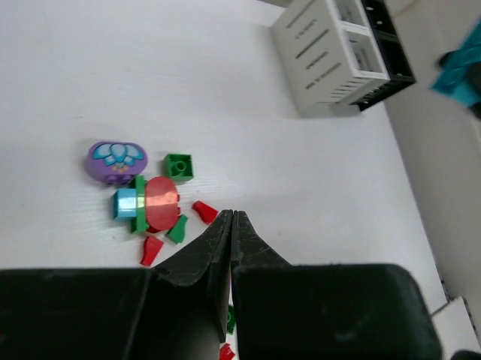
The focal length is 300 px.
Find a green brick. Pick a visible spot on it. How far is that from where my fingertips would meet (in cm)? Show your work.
Where the fingertips would meet: pixel (231, 216), depth ~ 14.9 cm
Green brick: pixel (178, 166), depth ~ 38.4 cm
Ahead = object depth - fingertip depth = 38.4 - 14.9 = 23.5 cm
Right of the fingertips ~ -7.8 cm
Down from the fingertips ~ -4.0 cm
Total distance = sqrt(ahead**2 + right**2 + down**2) = sqrt(23.5**2 + (-7.8)**2 + (-4.0)**2) = 25.1 cm
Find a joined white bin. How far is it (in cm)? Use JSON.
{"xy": [331, 56], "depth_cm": 48.3}
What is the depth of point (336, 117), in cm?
62.3
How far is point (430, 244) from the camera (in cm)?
74.8
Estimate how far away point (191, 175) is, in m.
0.38
